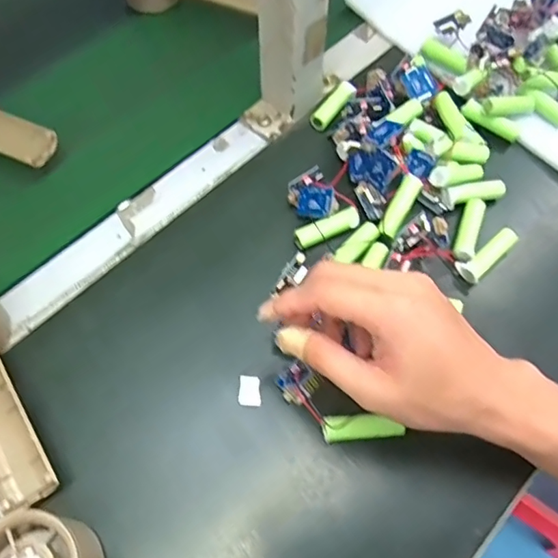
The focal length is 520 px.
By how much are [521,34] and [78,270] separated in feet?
1.472

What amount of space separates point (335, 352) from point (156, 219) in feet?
0.657

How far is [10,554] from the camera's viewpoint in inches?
10.17

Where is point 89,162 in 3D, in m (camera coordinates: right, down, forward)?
(-0.166, -0.102, 0.457)

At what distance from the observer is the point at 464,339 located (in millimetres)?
273

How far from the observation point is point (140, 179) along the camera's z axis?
46.0 cm

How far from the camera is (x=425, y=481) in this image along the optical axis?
0.353m

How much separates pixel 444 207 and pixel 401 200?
0.127 feet

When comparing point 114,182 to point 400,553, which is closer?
point 400,553

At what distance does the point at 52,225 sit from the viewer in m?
0.448

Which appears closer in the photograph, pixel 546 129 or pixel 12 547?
pixel 12 547

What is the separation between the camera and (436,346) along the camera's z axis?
26.2 cm

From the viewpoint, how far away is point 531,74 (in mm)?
436

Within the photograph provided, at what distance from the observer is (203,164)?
43.7cm

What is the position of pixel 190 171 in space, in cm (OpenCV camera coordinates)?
(-7.4, -8.9, 43.5)

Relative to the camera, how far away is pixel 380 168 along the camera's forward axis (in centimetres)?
40.1

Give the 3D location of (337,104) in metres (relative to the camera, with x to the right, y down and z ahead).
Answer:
(0.050, -0.148, 0.448)

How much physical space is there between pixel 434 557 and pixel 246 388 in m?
0.162

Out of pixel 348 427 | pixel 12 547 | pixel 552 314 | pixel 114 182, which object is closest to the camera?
pixel 12 547

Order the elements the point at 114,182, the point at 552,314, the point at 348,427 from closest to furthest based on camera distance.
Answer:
the point at 348,427 < the point at 552,314 < the point at 114,182

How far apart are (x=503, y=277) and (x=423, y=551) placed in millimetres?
216

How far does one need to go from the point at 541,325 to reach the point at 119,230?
340 millimetres

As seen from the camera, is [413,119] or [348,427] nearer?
[348,427]
